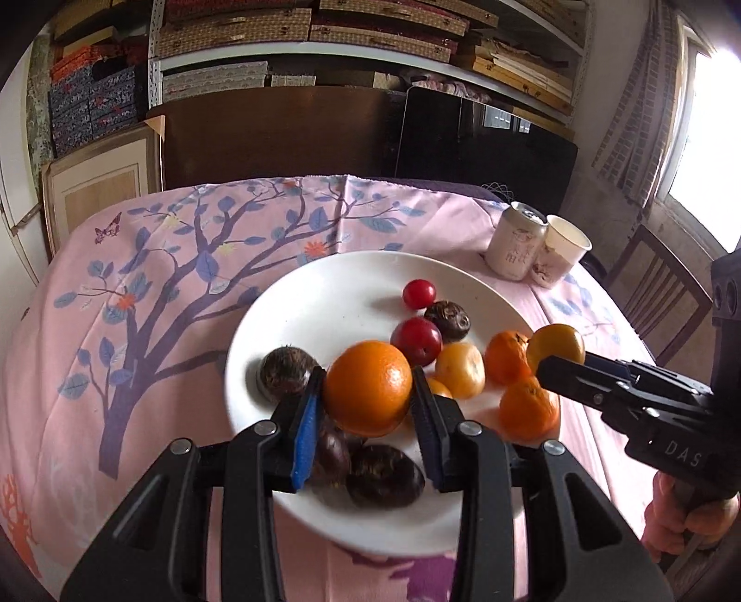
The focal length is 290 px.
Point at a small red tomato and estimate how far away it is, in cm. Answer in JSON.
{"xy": [418, 293], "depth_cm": 25.3}
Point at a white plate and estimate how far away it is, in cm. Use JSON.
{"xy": [324, 297], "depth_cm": 24.9}
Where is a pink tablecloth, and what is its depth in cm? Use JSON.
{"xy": [162, 260], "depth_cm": 27.0}
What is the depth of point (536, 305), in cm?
31.2
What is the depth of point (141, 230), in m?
0.299
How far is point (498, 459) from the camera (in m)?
0.061
